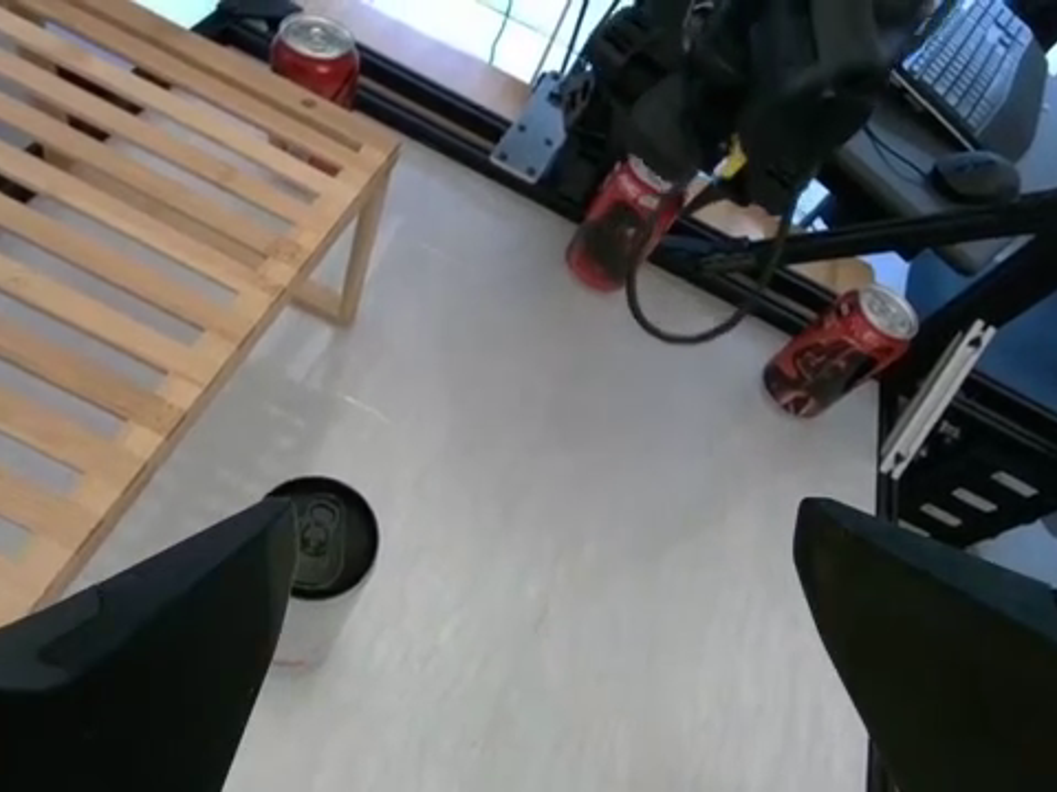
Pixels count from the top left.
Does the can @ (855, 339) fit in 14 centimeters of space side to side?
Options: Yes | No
Yes
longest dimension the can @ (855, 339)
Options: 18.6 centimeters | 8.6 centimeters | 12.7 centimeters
12.7 centimeters
